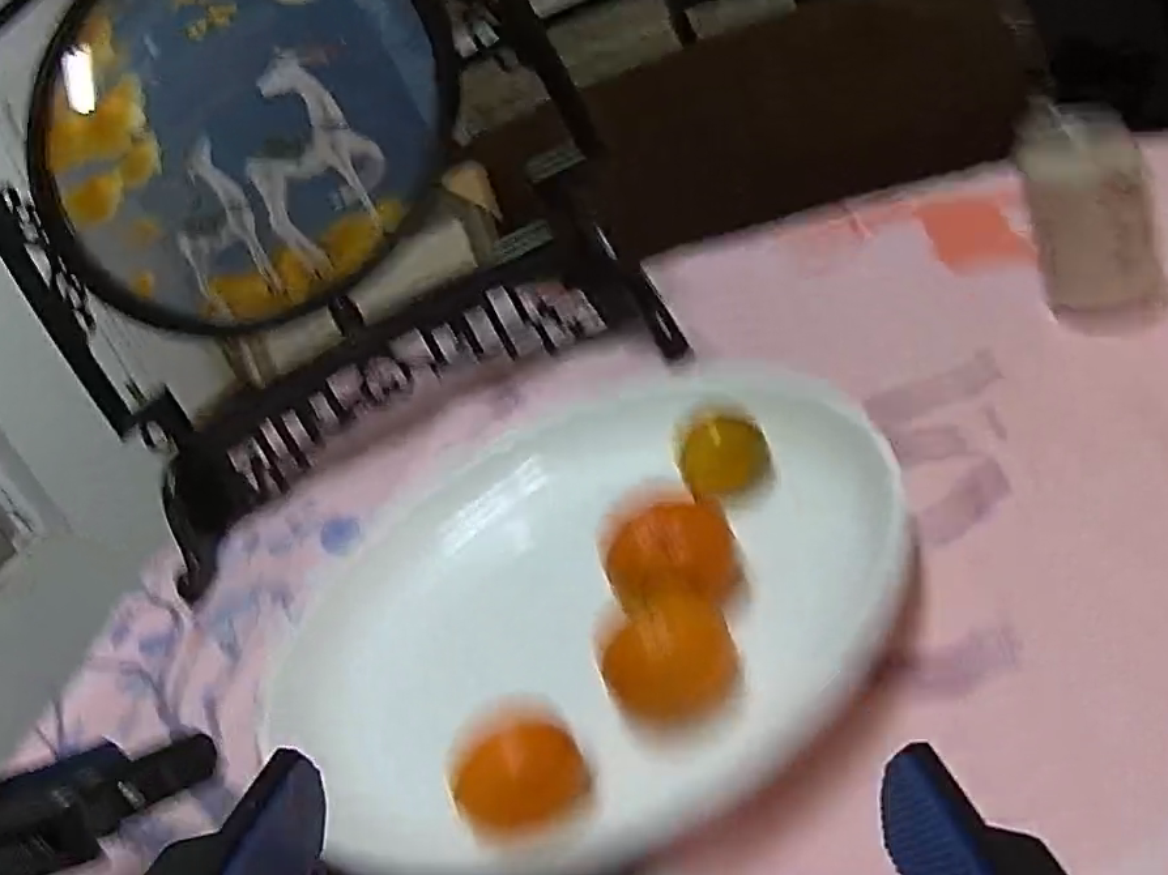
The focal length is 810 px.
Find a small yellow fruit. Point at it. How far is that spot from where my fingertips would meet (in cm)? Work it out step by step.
Where the fingertips would meet: at (615, 764), depth ~ 12.9 cm
Small yellow fruit: at (723, 451), depth ~ 31.5 cm
Forward = object depth - fingertip depth = 31.5 - 12.9 = 18.6 cm
Right of the fingertips ~ 4.4 cm
Down from the fingertips ~ -7.3 cm
Distance = sqrt(forward**2 + right**2 + down**2) = sqrt(18.6**2 + 4.4**2 + (-7.3)**2) = 20.5 cm
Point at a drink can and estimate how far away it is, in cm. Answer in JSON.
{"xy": [1091, 226], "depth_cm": 29.0}
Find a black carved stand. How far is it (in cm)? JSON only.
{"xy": [251, 122], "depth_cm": 43.2}
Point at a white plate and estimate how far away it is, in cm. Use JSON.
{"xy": [421, 632], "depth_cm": 34.8}
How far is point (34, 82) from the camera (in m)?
0.37
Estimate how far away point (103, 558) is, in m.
1.26
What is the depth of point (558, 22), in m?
1.04
